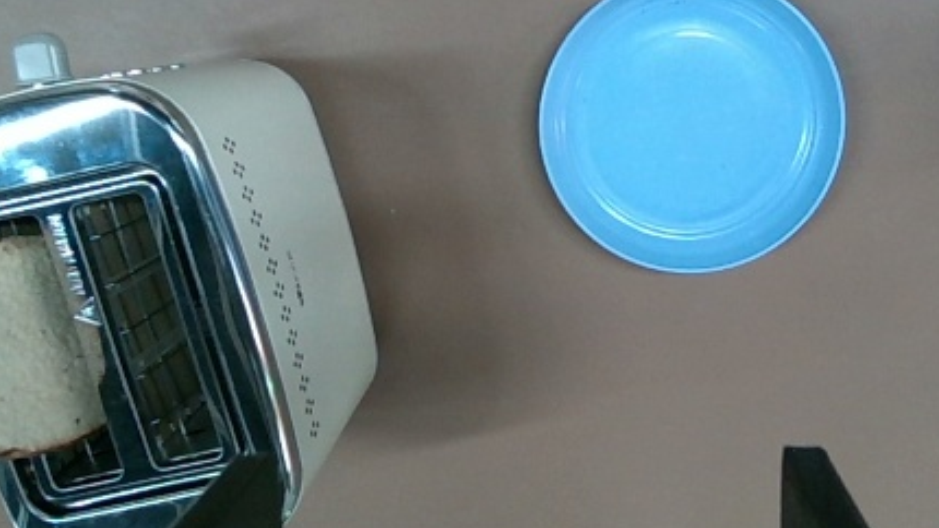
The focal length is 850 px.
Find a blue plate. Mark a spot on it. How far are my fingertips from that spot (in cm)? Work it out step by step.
Where the fingertips would meet: pixel (536, 466), depth ≈ 16.4 cm
Blue plate: pixel (693, 105), depth ≈ 56.2 cm
Forward = object depth − fingertip depth = 56.2 − 16.4 = 39.8 cm
Right of the fingertips ≈ 7.9 cm
Down from the fingertips ≈ -8.9 cm
Total distance = √(forward² + right² + down²) = √(39.8² + 7.9² + (-8.9)²) = 41.5 cm
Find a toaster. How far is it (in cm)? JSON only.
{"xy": [177, 190], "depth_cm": 39.7}
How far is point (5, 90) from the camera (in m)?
0.572
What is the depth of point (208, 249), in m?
0.402
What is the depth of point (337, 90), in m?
0.571
